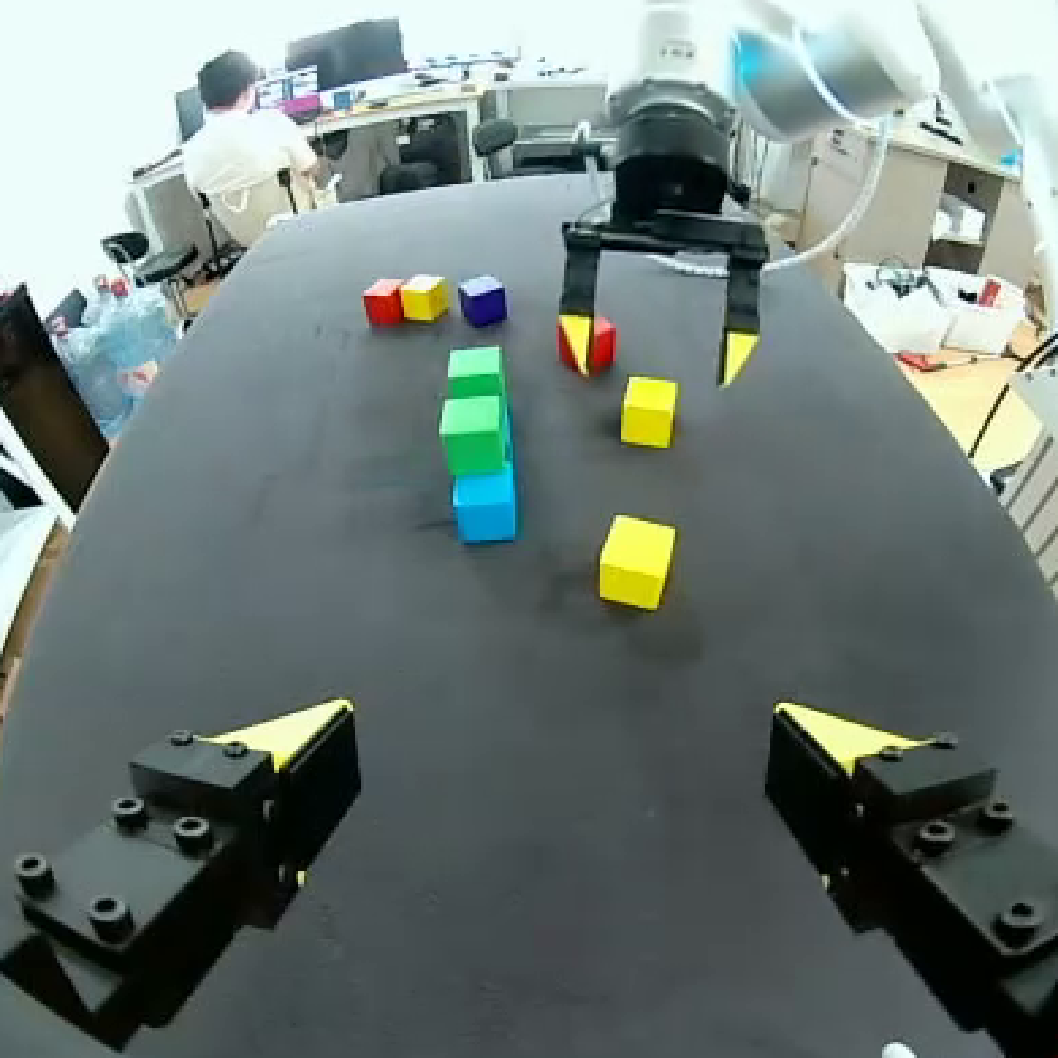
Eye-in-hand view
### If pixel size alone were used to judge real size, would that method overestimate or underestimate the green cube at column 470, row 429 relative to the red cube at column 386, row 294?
Overestimate

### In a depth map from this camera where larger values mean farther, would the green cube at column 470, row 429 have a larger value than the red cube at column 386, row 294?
No

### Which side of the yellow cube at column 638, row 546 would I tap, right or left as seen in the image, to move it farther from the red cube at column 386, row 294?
Left

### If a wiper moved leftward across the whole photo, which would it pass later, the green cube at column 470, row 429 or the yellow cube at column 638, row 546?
The green cube

